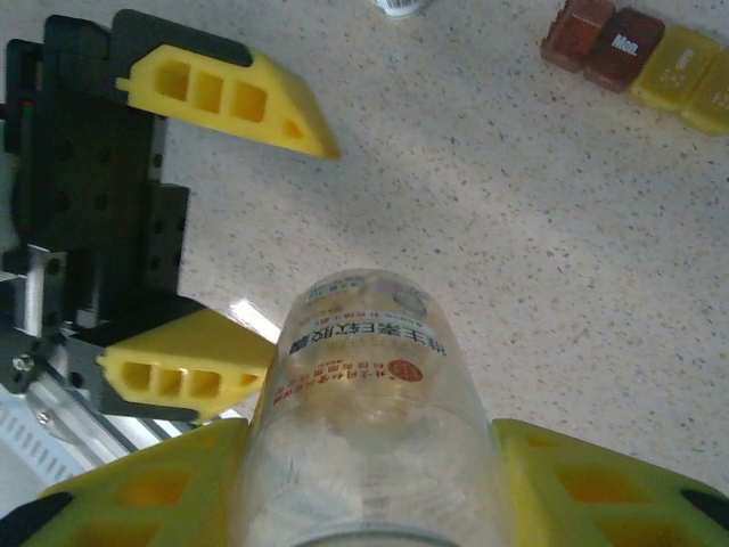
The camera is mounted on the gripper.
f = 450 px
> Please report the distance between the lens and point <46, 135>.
0.134 meters
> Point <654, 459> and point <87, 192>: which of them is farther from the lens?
point <654, 459>
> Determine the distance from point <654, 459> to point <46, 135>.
0.342 meters
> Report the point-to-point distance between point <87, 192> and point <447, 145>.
0.219 meters
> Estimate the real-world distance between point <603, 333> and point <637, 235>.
0.064 meters
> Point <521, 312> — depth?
0.288 meters
